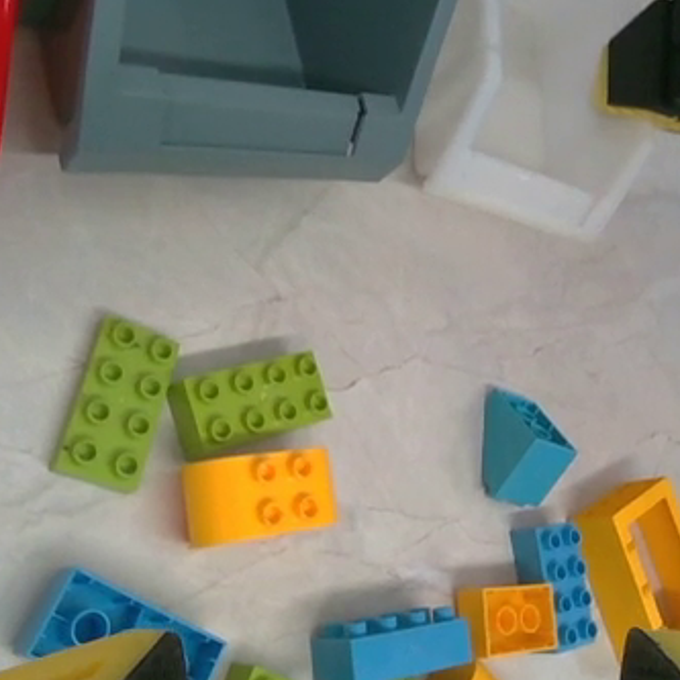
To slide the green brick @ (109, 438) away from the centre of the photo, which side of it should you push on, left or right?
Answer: right
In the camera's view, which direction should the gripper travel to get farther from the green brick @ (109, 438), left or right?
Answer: right
